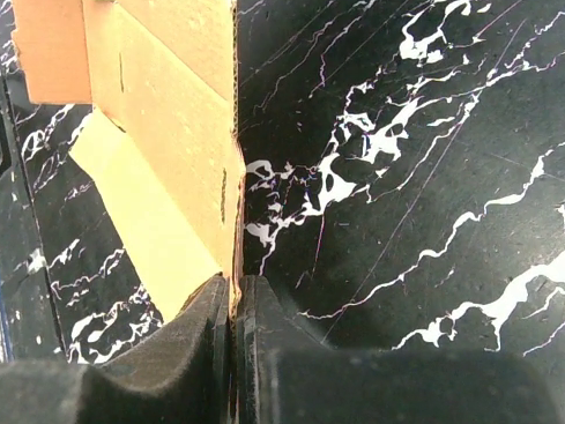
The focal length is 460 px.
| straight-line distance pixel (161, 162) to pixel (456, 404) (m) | 0.265 |
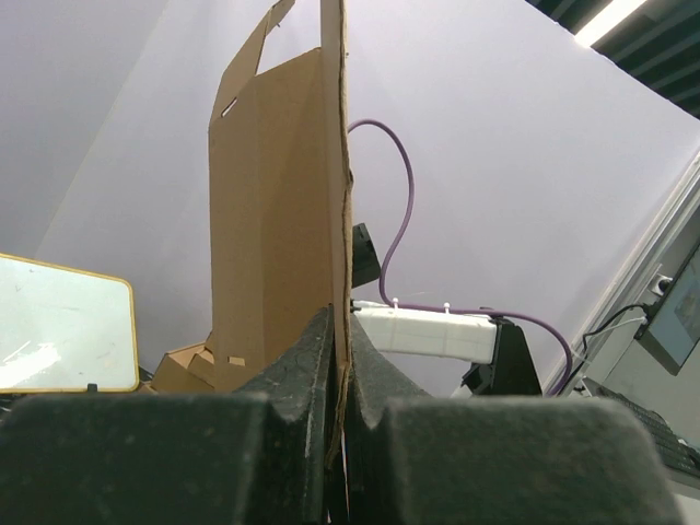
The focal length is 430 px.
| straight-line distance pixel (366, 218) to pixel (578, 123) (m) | 0.430 |
